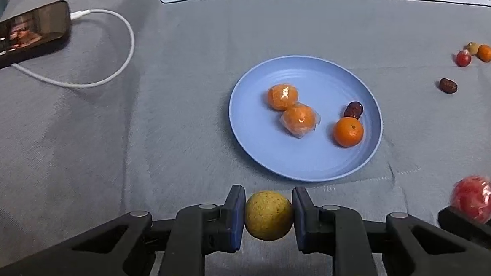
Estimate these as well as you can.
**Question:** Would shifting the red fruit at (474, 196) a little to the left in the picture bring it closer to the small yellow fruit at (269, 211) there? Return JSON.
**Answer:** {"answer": "yes"}

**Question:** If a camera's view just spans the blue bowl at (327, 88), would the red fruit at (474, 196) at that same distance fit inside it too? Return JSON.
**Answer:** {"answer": "yes"}

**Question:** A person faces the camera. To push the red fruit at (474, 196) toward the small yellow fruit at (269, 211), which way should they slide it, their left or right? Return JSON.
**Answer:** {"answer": "right"}

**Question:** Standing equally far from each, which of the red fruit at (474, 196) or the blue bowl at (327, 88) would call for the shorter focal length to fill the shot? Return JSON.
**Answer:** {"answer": "the blue bowl"}

